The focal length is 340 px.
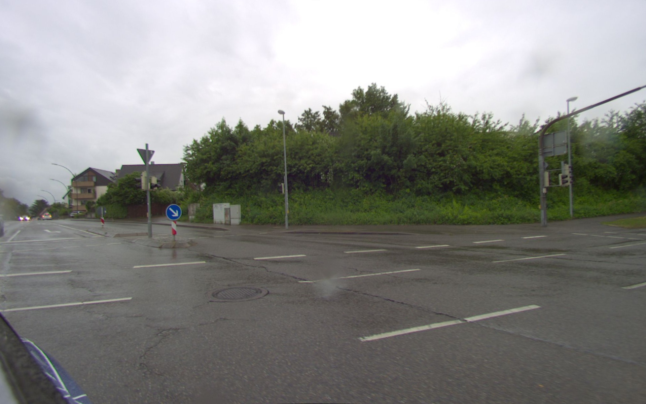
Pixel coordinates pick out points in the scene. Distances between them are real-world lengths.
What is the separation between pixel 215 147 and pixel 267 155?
6736 millimetres

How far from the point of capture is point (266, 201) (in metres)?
26.2

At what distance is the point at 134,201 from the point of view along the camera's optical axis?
39970 millimetres

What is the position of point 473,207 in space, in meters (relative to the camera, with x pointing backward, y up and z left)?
(-23.95, -0.43, -11.10)

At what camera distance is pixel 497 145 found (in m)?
27.2

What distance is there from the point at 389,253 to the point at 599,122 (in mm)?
31829

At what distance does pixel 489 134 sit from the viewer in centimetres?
2737

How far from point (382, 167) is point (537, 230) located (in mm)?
11131

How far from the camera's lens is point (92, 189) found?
78.7 metres

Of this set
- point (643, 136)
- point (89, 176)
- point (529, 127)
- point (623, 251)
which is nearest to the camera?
point (623, 251)

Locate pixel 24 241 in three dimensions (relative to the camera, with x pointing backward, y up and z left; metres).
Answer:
(-14.90, -1.77, 13.01)

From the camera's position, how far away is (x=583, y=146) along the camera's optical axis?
27.9 metres

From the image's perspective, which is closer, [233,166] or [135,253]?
[135,253]

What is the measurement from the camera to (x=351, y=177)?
25.8 metres

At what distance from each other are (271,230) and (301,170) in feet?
24.0

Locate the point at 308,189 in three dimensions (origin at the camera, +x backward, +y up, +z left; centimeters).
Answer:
(-2766, 91, 83)

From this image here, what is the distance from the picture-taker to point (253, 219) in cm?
2493

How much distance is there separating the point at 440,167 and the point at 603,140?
17.7 m

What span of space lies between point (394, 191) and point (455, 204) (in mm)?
4984

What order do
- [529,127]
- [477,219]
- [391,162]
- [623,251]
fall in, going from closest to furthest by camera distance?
[623,251]
[477,219]
[391,162]
[529,127]

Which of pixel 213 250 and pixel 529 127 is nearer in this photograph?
pixel 213 250

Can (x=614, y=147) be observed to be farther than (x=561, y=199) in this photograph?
Yes

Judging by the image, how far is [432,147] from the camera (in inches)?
993
